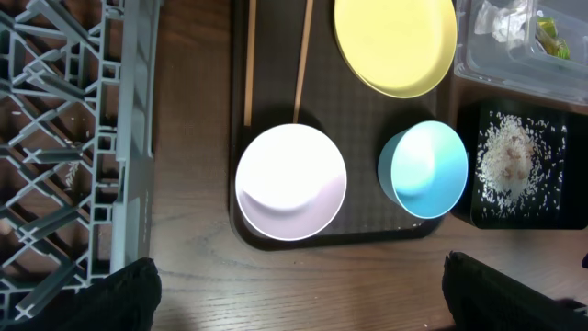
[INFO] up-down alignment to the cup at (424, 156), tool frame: 95 mm down.
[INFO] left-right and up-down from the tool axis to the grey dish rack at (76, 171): 210 mm to the left; 57 mm down.
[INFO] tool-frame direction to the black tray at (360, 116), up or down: Down.
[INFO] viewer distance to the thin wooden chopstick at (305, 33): 349 mm.
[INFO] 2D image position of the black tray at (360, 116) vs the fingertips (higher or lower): Higher.
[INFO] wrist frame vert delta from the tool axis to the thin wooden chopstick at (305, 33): 58 mm up.
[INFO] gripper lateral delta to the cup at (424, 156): 173 mm to the right.
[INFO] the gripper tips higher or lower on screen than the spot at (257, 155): Lower.
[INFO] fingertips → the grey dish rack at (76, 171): 282 mm.
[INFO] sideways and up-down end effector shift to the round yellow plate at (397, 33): 133 mm to the right; 57 mm up.
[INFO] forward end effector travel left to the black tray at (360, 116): 299 mm.
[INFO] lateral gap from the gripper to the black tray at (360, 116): 82 mm to the right.
